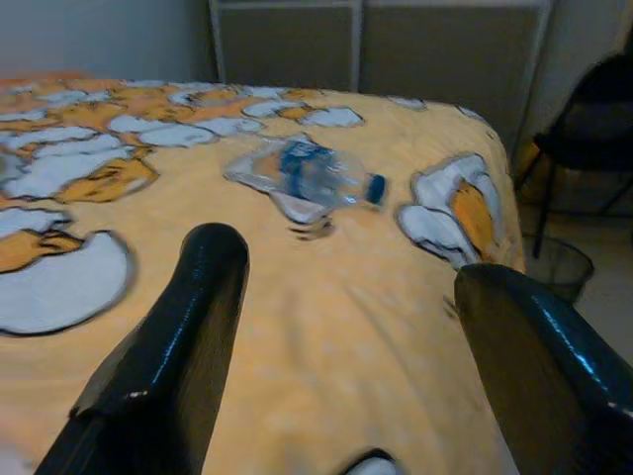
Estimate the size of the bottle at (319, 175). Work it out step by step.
Physical size: about 11.3 cm
Edges: (281, 163), (383, 196)
Size in pixels = sqrt((383 - 281)^2 + (196 - 163)^2) = 107 px
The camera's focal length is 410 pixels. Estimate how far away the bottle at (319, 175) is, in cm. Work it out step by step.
Depth = focal length * physical size / size in pixels = 410 * 11.3 / 107 = 43.3 cm
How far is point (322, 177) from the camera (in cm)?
41.8
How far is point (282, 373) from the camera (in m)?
0.241
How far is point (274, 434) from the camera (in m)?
0.213
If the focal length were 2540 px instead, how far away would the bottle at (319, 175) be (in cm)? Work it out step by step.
Depth = focal length * physical size / size in pixels = 2540 * 11.3 / 107 = 268.2 cm
